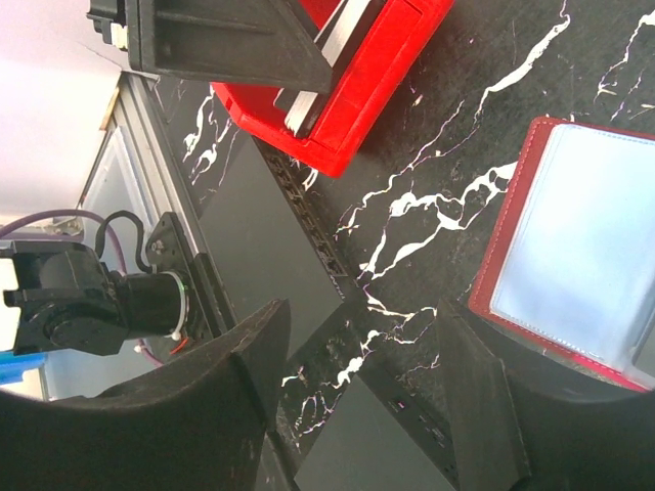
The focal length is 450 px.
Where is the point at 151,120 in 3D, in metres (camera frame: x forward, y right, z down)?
(0.546, -0.206, -0.148)

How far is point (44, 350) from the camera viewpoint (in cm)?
36.4

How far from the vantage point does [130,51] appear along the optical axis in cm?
18.9

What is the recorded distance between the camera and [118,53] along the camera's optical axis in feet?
1.852

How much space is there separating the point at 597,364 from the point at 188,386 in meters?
0.178

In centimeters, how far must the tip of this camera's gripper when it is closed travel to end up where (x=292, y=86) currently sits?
12.0

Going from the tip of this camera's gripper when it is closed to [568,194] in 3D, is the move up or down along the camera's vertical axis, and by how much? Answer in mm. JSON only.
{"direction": "up", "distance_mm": 44}

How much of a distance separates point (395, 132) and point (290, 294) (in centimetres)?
12.8

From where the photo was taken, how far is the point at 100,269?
39.7 cm

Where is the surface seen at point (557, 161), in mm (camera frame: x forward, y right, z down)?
(194, 105, -39)

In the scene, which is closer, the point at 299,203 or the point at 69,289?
the point at 299,203

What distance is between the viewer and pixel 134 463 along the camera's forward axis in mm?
56

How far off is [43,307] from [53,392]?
1.824 feet

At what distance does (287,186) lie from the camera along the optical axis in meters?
0.331

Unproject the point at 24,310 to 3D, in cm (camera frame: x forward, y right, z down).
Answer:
(33.6, -21.6, 4.7)

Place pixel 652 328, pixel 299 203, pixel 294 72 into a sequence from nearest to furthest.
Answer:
pixel 652 328 < pixel 294 72 < pixel 299 203

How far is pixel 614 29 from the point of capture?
0.189 metres

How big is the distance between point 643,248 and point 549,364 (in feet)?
0.410

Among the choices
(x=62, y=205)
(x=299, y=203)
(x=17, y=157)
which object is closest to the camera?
(x=299, y=203)

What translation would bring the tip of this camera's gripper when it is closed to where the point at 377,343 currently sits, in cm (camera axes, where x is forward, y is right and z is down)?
(13.5, 2.0, 4.2)

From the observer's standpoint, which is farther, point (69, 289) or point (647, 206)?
point (69, 289)

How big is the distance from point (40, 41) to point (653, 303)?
62.3cm

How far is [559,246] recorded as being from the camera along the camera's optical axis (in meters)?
0.194

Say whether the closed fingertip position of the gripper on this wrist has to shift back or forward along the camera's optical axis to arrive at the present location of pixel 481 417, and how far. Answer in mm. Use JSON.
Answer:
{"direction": "back", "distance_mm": 59}

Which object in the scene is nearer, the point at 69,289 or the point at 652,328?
the point at 652,328

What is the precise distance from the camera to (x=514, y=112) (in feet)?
0.727

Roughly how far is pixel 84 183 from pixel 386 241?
591 millimetres
